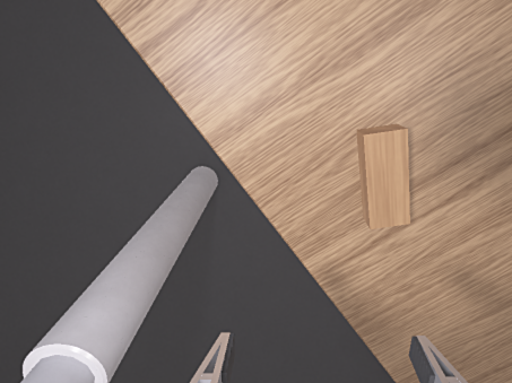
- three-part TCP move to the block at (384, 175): right: 70 millimetres / up: 23 millimetres / forward: 165 millimetres
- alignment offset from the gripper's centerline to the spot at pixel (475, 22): right: 142 millimetres / up: 148 millimetres
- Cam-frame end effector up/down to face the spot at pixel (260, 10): up
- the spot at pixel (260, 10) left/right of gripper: left
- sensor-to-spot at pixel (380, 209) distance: 300 millimetres
